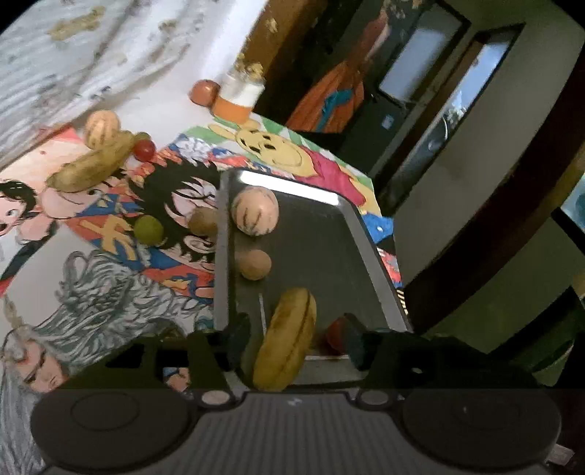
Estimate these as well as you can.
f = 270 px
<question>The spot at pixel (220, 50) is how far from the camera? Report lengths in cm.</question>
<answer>47.8 cm</answer>
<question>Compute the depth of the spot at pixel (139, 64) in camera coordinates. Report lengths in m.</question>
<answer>0.266 m</answer>
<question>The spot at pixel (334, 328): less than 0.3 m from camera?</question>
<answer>yes</answer>
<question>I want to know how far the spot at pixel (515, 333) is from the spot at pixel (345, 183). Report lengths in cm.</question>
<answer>60.4 cm</answer>
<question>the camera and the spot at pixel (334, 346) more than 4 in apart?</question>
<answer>yes</answer>
